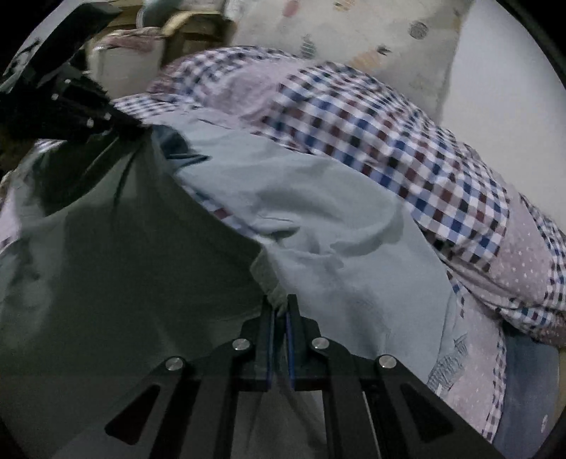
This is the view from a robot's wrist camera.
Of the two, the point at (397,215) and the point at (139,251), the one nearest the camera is the point at (139,251).
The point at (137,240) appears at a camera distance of 206 mm.
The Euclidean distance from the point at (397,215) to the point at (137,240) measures 384 mm.
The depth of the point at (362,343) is 221 mm.
